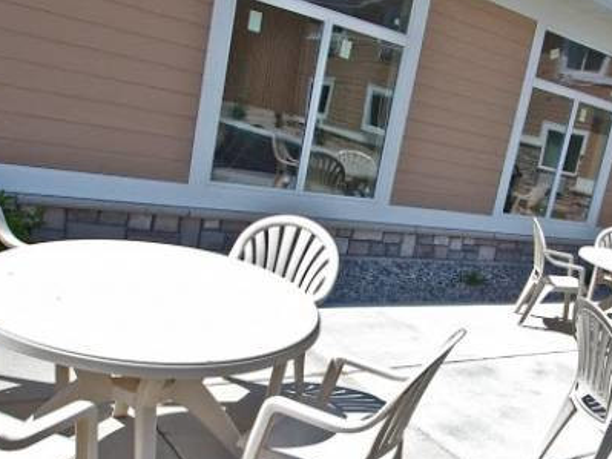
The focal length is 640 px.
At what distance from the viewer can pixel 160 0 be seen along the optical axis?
14.3 ft

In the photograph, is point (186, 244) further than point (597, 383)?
Yes

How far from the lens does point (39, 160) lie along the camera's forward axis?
14.0 ft

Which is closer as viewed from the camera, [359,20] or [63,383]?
[63,383]

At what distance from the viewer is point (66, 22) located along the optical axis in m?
4.15

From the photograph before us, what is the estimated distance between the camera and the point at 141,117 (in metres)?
4.49

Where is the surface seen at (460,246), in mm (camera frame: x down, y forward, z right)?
(170, 6255, 1563)

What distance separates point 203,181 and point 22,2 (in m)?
1.50

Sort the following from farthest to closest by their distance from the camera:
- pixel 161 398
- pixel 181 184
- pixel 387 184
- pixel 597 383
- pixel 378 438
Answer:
1. pixel 387 184
2. pixel 181 184
3. pixel 597 383
4. pixel 161 398
5. pixel 378 438

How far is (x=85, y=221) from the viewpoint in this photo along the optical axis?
176 inches

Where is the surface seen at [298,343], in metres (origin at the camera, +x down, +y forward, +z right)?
(0.39, 2.24, -0.02)

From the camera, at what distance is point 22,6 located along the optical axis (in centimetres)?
402

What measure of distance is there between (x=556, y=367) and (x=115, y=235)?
126 inches

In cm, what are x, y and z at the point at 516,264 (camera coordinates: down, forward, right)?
(39, 672, 231)

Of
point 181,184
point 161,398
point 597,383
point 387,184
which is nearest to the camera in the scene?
point 161,398

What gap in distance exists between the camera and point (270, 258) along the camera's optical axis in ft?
11.4

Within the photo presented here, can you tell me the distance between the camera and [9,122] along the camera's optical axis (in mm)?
4159

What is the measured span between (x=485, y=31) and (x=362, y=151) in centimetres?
168

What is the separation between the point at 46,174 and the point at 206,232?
110 cm

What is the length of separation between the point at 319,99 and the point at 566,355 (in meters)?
2.82

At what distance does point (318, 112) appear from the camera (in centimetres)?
517

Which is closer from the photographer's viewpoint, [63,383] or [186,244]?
[63,383]

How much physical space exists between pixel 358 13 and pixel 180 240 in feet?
7.37
